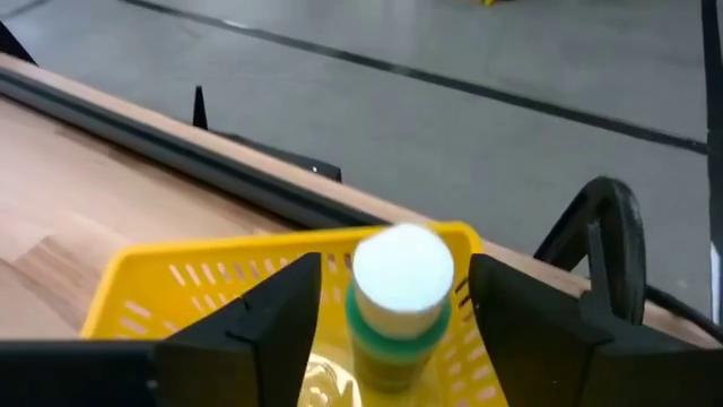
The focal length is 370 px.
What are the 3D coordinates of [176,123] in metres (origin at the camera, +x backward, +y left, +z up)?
(-0.280, 0.142, 0.063)

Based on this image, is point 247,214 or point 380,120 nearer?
point 247,214

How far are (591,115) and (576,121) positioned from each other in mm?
81

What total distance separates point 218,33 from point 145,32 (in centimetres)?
42.8

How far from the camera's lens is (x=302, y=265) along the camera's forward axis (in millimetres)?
95

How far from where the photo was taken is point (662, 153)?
1.41 metres

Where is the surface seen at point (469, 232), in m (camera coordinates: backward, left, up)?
(-0.153, -0.045, -0.011)

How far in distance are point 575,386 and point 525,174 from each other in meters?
1.43

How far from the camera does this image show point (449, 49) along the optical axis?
1.88m

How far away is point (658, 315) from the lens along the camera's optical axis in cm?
18.9

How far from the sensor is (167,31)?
2053 millimetres

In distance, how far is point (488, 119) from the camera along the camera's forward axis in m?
1.55

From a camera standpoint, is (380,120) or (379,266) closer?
(379,266)

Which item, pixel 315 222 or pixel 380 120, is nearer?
pixel 315 222

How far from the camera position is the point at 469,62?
1.80 meters

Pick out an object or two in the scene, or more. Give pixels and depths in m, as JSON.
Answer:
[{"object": "white cap", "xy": [398, 296], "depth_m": 0.092}]

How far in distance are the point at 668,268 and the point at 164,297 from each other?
4.638 ft

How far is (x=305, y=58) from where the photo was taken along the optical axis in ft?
6.08
